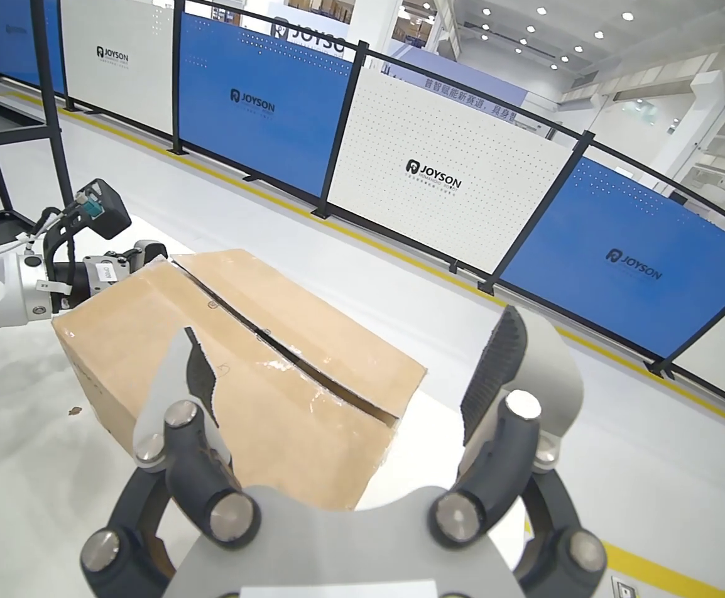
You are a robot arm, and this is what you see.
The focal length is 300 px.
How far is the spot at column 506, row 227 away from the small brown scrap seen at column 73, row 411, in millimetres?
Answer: 2348 millimetres
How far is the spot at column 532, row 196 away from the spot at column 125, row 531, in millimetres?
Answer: 2389 millimetres
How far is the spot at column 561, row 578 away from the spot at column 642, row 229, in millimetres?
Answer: 2541 millimetres
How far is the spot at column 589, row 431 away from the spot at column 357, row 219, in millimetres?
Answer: 1988 millimetres
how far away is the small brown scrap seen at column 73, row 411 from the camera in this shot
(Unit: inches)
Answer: 14.2 inches
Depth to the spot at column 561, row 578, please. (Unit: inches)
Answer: 2.4 inches
